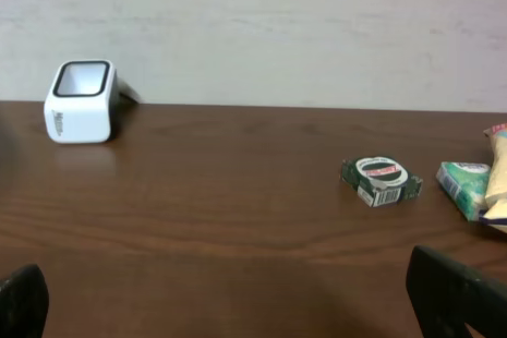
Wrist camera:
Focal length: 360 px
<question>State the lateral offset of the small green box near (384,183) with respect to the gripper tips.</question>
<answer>177 millimeters to the right.</answer>
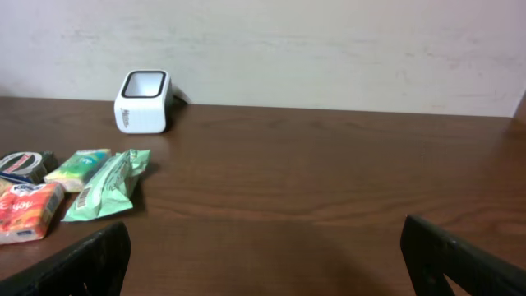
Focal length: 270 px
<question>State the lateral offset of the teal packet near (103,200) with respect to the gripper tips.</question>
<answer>179 millimeters to the left.</answer>
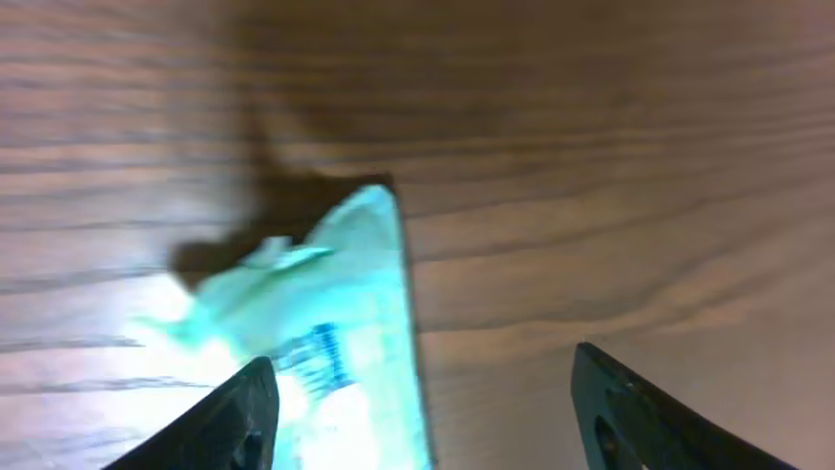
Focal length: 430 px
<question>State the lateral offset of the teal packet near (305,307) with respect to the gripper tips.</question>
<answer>33 millimeters to the left.</answer>
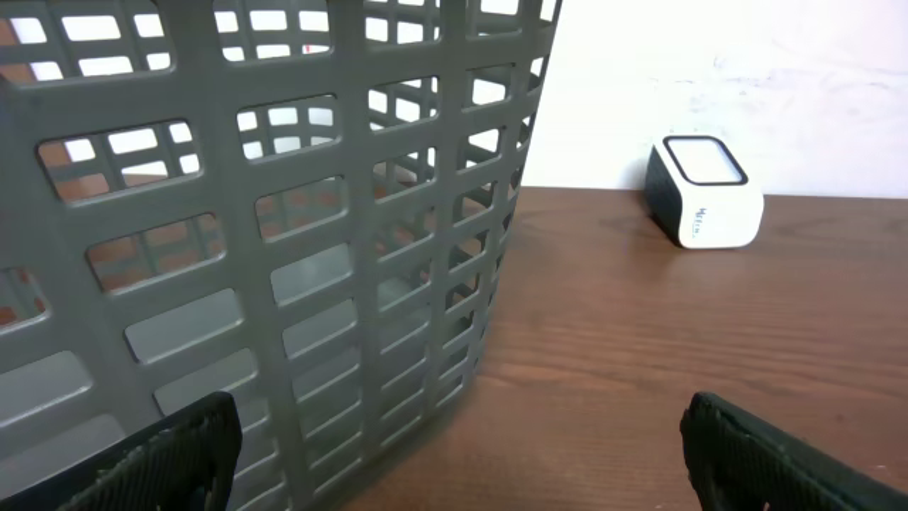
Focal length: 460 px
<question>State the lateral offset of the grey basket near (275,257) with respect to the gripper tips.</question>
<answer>49 millimeters to the left.</answer>
